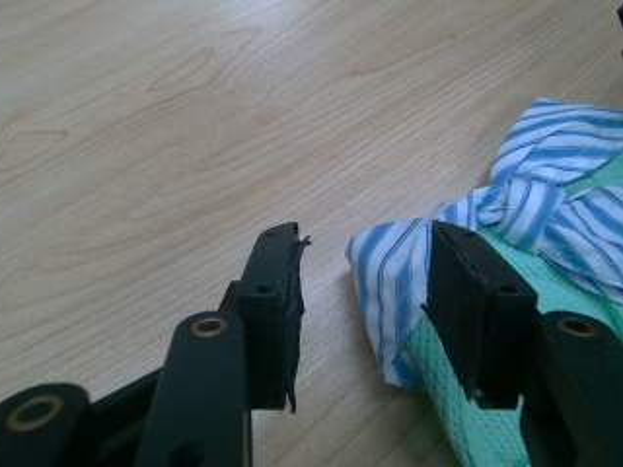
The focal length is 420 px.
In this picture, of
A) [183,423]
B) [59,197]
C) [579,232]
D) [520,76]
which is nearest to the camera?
[183,423]

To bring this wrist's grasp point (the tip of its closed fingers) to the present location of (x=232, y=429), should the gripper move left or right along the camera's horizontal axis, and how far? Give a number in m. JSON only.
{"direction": "left", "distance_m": 0.022}

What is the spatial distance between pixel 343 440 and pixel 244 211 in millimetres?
87

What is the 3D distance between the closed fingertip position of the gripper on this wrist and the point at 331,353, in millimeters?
46

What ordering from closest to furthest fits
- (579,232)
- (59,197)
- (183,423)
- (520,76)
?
(183,423) < (579,232) < (59,197) < (520,76)

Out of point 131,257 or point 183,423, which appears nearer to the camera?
point 183,423

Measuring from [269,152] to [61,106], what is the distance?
91mm

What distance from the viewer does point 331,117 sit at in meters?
0.181

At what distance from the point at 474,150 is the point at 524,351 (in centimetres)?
12.5

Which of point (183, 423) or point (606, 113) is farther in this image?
point (606, 113)

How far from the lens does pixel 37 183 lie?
164mm

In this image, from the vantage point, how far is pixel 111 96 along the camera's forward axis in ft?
0.596

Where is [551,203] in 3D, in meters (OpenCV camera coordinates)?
(0.081, -0.010, 0.139)

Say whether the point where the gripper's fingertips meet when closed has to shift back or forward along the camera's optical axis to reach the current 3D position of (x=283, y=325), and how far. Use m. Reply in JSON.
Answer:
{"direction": "back", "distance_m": 0.036}

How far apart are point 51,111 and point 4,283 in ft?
0.244

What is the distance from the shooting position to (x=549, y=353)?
6.2 cm

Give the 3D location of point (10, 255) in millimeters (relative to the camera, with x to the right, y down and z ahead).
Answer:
(-108, 8, 152)

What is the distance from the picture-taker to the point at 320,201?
6.50 inches

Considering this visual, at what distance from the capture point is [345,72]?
0.192 metres

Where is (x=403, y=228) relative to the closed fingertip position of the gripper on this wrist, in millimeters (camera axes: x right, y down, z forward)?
(13, -8, 5)

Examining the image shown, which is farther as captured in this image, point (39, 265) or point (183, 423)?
point (39, 265)

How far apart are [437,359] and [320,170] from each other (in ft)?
0.312

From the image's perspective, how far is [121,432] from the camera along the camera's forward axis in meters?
0.065

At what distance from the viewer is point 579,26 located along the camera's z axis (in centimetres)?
21.1

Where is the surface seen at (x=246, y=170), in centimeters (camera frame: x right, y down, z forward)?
(-2.6, -2.5, 16.9)

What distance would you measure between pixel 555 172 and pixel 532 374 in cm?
11.2

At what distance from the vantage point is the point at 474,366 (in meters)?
0.072
